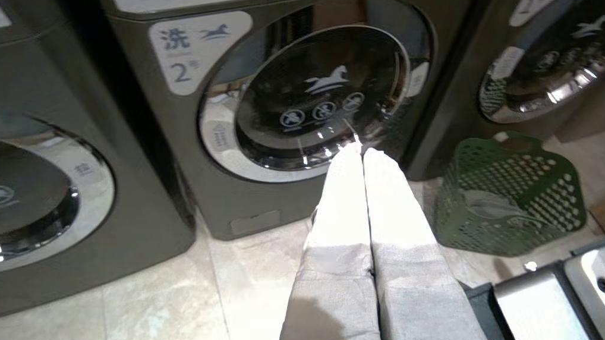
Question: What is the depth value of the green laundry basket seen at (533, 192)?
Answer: Approximately 132.9 cm.

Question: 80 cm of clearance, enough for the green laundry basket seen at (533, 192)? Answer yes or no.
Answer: yes

